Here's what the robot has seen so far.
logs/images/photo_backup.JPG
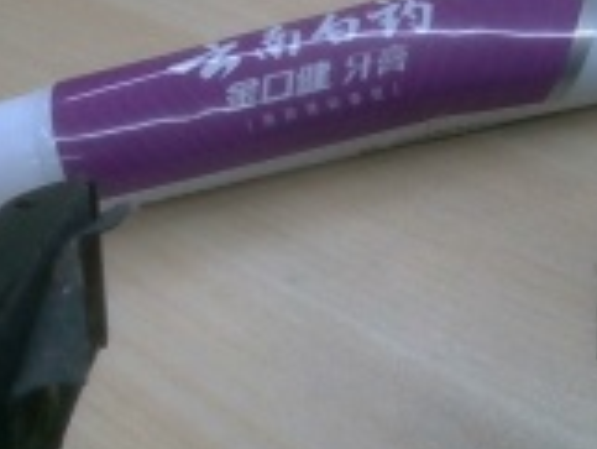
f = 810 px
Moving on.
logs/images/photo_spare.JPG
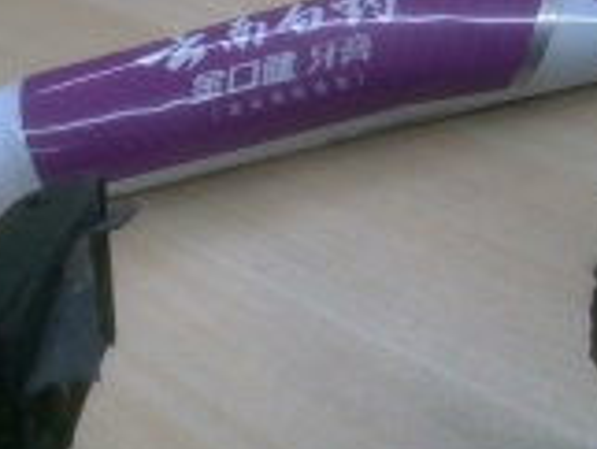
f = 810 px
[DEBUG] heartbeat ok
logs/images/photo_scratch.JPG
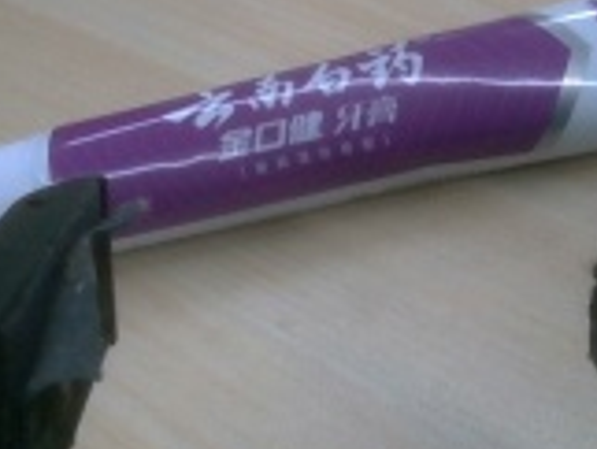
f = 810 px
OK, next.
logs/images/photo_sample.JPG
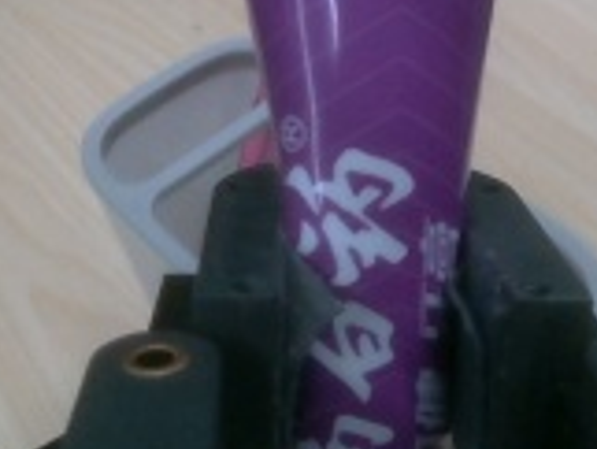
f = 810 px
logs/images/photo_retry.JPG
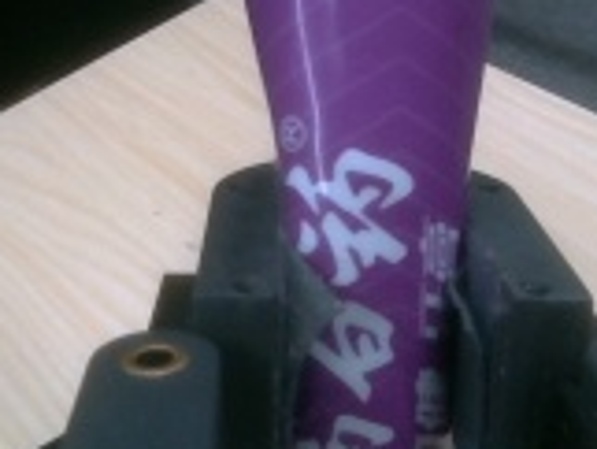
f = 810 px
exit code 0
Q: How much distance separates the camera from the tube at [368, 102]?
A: about 0.078 metres
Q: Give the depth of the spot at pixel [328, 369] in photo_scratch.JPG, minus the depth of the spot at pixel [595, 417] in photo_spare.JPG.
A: 0.024 metres
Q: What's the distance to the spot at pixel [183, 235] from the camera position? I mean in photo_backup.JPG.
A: about 0.179 metres
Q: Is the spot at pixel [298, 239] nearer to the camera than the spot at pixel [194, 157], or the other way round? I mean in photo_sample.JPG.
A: the spot at pixel [298, 239]
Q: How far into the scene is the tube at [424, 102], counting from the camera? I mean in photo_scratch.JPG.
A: about 0.162 metres
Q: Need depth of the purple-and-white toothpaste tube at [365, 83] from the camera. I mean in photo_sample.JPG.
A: about 0.077 metres
